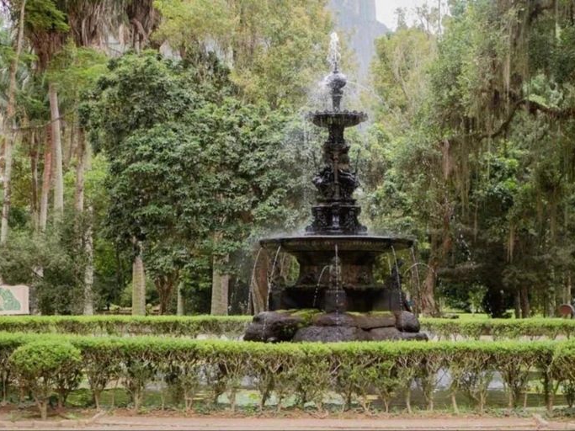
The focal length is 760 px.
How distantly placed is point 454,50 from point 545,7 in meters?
3.65

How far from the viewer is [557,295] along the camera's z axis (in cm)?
3841

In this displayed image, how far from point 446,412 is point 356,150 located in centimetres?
1762

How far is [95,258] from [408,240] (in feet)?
95.6

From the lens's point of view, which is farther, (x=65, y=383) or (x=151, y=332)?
(x=151, y=332)

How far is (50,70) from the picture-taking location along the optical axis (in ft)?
91.1

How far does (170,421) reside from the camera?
9089mm

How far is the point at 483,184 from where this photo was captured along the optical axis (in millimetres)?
29652

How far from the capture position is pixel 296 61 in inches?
1181

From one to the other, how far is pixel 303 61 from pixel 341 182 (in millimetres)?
16537

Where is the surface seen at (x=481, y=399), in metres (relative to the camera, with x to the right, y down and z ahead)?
(2.51, 2.38, 9.81)

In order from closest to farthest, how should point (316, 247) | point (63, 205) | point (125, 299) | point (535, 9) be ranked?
point (316, 247) < point (535, 9) < point (63, 205) < point (125, 299)

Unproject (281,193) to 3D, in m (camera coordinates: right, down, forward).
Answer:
(-0.19, -0.71, 24.00)

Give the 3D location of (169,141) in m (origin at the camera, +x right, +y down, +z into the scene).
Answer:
(-3.82, -2.41, 24.46)

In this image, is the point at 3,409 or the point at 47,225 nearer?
the point at 3,409

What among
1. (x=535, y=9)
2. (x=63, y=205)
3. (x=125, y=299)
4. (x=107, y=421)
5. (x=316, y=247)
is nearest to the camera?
(x=107, y=421)

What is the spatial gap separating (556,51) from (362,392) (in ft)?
40.4

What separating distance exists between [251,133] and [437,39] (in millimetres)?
16008

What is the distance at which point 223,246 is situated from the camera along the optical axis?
24091 millimetres

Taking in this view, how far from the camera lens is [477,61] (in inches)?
775

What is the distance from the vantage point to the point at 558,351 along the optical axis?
9.65 m

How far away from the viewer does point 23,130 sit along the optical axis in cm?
3436

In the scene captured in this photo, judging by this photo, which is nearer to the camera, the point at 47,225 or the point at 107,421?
the point at 107,421
